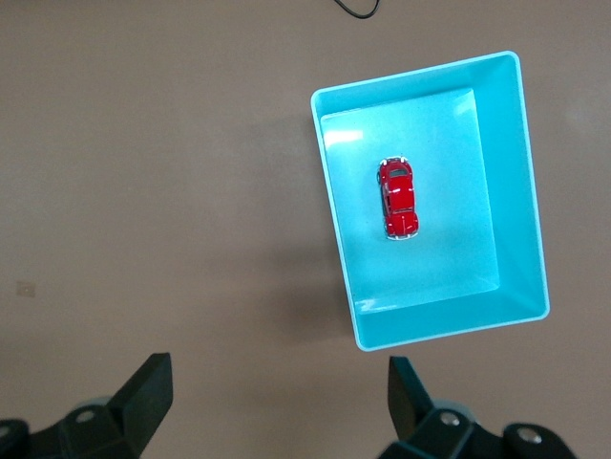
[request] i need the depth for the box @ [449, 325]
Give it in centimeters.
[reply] 47.9 centimeters.
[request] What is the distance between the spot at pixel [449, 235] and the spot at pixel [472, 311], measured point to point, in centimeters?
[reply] 11.1 centimeters.
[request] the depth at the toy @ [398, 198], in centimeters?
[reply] 49.8 centimeters.
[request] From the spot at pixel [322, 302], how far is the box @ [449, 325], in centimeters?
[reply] 17.9 centimeters.
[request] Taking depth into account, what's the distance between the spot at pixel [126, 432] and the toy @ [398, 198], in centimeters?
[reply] 43.8 centimeters.
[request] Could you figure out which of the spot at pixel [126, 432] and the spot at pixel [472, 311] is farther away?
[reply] The spot at pixel [472, 311].
